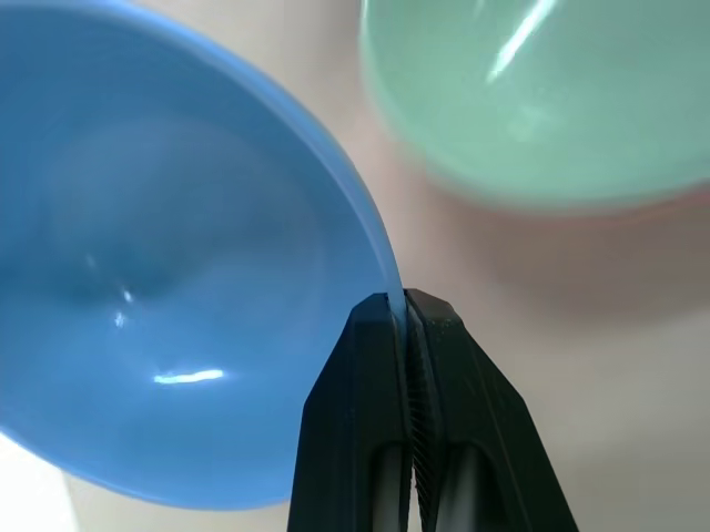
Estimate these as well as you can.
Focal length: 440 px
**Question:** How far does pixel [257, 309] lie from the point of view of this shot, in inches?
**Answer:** Somewhere near 5 in.

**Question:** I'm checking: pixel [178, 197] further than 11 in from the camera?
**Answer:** No.

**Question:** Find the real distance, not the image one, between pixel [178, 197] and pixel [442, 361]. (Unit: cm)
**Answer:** About 9 cm.

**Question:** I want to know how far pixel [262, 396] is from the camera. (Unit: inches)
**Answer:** Pixel [262, 396] sits about 6 in away.

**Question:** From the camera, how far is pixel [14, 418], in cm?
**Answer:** 14 cm.

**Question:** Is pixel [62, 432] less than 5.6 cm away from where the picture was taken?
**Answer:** No.

